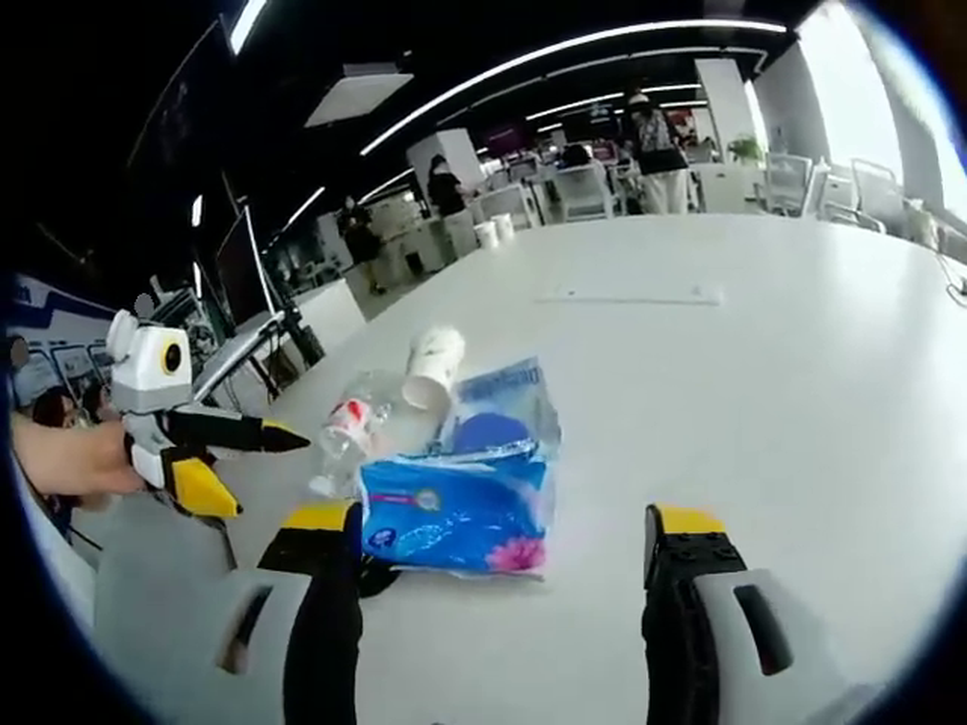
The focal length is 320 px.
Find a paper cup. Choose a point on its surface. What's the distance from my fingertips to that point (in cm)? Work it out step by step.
Where the fingertips would meet: pixel (525, 497), depth ≈ 12.8 cm
Paper cup: pixel (438, 348), depth ≈ 35.4 cm
Forward = object depth - fingertip depth = 35.4 - 12.8 = 22.6 cm
Right of the fingertips ≈ -7.8 cm
Down from the fingertips ≈ -7.8 cm
Straight-line distance = √(forward² + right² + down²) = √(22.6² + (-7.8)² + (-7.8)²) = 25.1 cm
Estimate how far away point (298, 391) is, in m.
0.555
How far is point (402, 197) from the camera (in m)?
5.018
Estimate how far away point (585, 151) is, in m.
2.473
